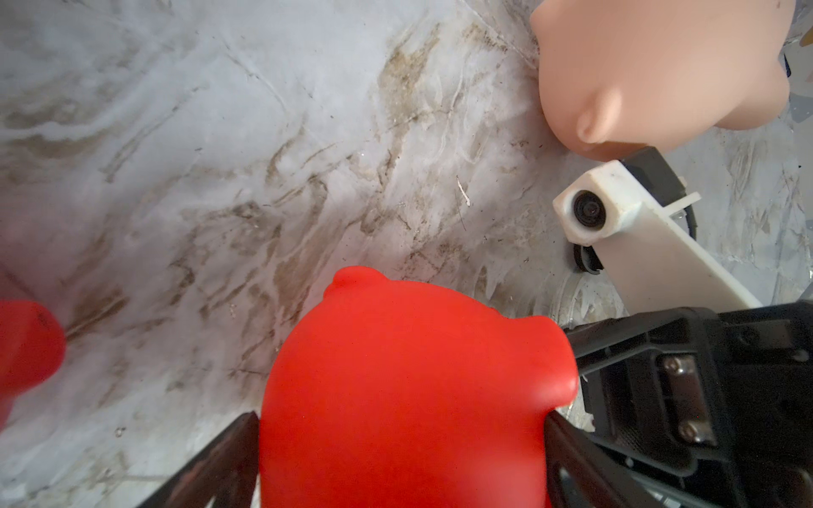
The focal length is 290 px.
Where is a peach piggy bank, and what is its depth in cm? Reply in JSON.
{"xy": [653, 71], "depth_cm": 13.1}
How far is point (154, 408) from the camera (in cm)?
12.7
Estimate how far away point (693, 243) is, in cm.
12.6
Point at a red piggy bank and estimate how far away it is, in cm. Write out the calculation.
Location: (413, 390)
Endpoints: (266, 387), (576, 387)
Size in pixels = 576 - 266 = 310 px
Actual size ≈ 9.4 cm
Depth = focal length * actual size / size in pixels = 290 * 9.4 / 310 = 8.8 cm
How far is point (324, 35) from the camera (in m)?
0.149
